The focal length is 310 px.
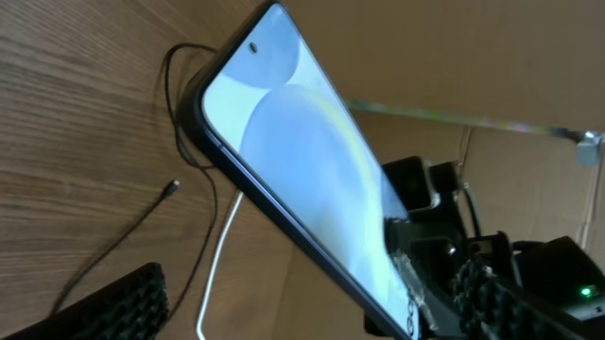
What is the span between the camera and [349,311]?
93.1cm

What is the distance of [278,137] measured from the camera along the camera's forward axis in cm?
9.6

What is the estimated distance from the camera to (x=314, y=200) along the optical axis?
0.10 m

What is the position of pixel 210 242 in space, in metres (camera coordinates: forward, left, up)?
(0.590, 0.179, -0.138)

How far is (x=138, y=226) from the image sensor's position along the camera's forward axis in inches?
16.83

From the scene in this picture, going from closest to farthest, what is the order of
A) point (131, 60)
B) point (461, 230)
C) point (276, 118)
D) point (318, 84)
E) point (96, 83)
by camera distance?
point (276, 118)
point (318, 84)
point (461, 230)
point (96, 83)
point (131, 60)

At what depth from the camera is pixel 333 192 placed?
4.62 inches

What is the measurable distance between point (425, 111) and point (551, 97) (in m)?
0.33

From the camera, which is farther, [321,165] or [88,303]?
[321,165]

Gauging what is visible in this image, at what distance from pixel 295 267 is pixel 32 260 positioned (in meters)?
0.77

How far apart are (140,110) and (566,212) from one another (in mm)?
1025

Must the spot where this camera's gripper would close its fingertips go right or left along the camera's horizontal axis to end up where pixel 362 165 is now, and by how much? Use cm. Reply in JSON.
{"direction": "right", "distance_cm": 2.9}

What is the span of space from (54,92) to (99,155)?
0.268 ft

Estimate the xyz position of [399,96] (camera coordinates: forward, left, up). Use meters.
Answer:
(0.883, -0.277, 0.213)

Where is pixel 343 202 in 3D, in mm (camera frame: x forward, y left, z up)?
(122, -16, -13)

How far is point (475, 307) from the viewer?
0.09 m

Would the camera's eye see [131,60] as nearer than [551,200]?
Yes

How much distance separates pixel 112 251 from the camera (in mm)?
398

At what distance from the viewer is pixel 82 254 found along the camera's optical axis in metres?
0.36

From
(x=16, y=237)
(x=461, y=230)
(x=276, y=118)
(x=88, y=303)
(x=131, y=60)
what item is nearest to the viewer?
(x=88, y=303)

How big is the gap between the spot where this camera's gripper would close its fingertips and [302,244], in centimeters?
1.1

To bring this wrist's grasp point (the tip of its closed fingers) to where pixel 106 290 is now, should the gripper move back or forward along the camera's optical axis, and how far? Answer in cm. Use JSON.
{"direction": "back", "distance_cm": 2.5}

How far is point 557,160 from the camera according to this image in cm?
84.7

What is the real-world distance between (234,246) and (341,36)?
50.7 cm

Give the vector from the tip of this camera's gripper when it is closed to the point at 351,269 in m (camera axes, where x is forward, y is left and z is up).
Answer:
(0.018, -0.019, -0.003)

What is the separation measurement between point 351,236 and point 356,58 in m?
0.68

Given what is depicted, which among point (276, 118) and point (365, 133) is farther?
point (365, 133)
